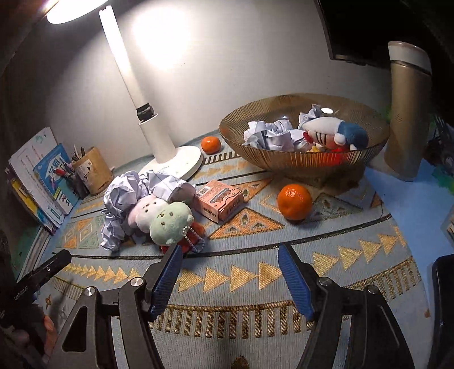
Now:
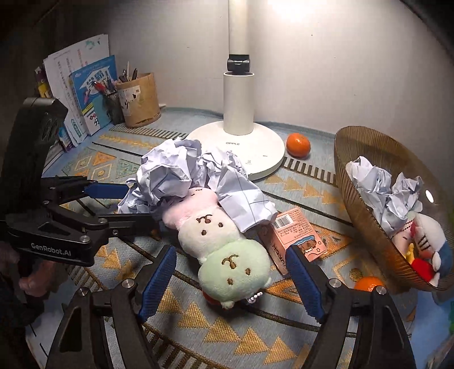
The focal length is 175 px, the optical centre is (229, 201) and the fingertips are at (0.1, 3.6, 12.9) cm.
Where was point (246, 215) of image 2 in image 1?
[166, 191]
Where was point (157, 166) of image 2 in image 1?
[112, 189]
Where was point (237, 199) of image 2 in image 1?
[159, 186]
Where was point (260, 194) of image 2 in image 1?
[173, 178]
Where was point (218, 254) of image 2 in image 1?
[156, 216]
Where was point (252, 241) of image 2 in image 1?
[175, 202]
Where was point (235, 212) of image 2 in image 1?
[161, 193]
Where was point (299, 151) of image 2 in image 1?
[212, 148]
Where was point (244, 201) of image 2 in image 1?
[163, 185]
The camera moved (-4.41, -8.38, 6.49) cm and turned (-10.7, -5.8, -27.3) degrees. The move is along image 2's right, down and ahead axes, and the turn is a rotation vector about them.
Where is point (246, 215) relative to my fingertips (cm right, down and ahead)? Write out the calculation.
In image 1: (166, 191)
Lens distortion: small
Without the rotation = (166, 191) rotated by (10.7, 5.8, 27.3) degrees = (202, 135)
Disparity in y = 135 - 215 = -80 px
Pixels from centre = 135 - 201 = -66 px
Depth = (focal length × move down - pixels from centre × move ahead) / disparity = (175 × (-8.38) - (-66) × 6.49) / (-80) = (-1466.5 - (-428.34)) / (-80) = -1038.16 / (-80) = 13.0 cm
Right of the camera = (x - centre x) × depth / focal length = (246 - 229) × 13.0 / 175 = 1.3 cm
Down from the camera = (y - centre y) × depth / focal length = (215 - 201) × 13.0 / 175 = 1.0 cm
From the fingertips = (right, down, depth) - fingertips = (1.3, 1.0, 13.0) - (0.1, 3.6, 12.9) = (1.2, -2.6, 0.1) cm
If I closed now, would that point be between the fingertips? no
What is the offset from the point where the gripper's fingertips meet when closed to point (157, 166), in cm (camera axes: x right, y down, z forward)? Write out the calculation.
In image 1: (112, 189)
Lens distortion: too large to triangulate
Depth ≈ 12.2 cm
Right of the camera ≈ -5.3 cm
Down from the camera ≈ -2.6 cm
From the fingertips = (right, down, depth) - fingertips = (-5.3, -2.6, 12.2) - (0.1, 3.6, 12.9) = (-5.4, -6.2, -0.7) cm
If I closed now, would that point be between the fingertips? no
